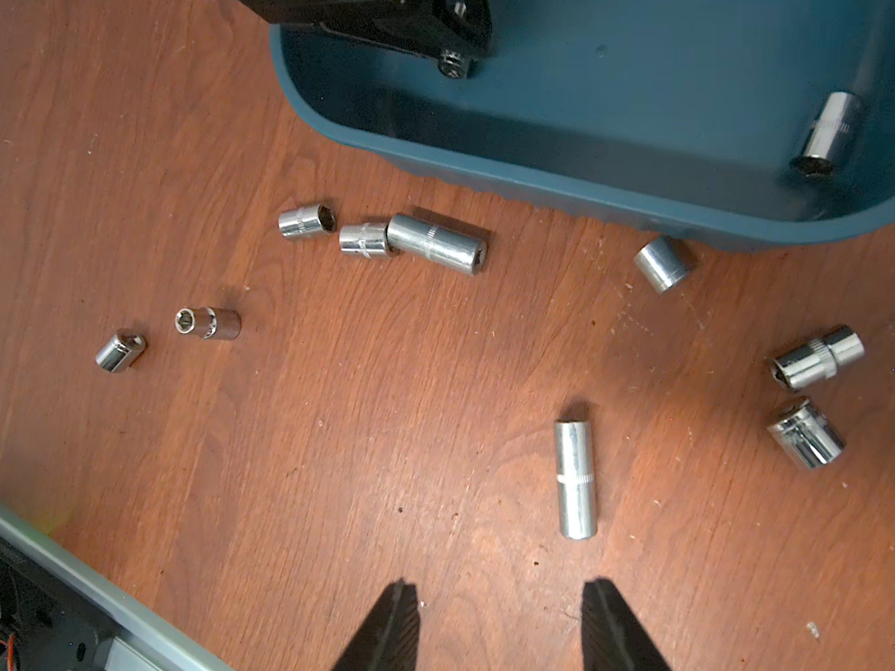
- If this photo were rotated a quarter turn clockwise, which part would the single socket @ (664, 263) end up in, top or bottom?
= bottom
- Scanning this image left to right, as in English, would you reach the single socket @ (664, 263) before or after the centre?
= after
